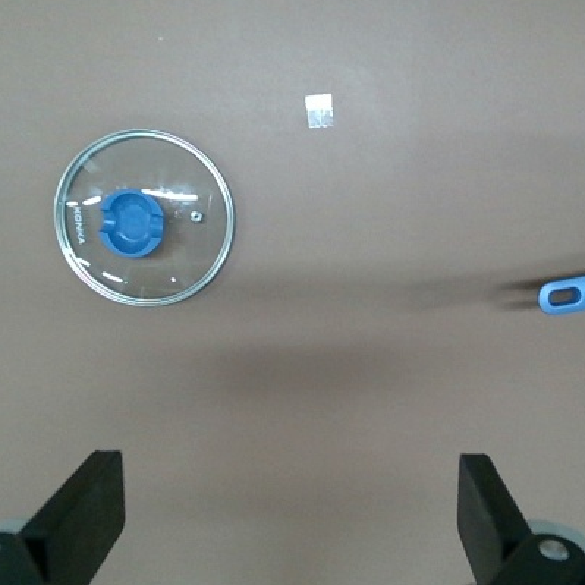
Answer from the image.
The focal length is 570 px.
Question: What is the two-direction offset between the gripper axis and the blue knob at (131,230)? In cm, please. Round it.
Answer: left 17cm and up 5cm

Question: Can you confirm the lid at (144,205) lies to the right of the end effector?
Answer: no

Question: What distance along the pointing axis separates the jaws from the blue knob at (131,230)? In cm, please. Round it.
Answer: 35cm

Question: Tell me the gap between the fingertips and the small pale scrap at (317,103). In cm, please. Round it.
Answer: 44cm

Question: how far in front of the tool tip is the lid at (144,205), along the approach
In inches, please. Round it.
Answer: 14in

